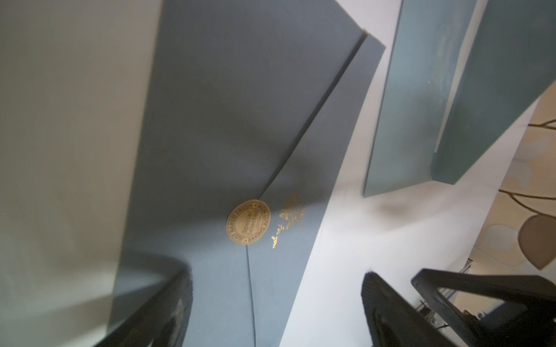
Measured from the fingertips in the gripper frame, the round gold seal lies 1.5 cm to the left, 1.8 cm up and 2.0 cm forward.
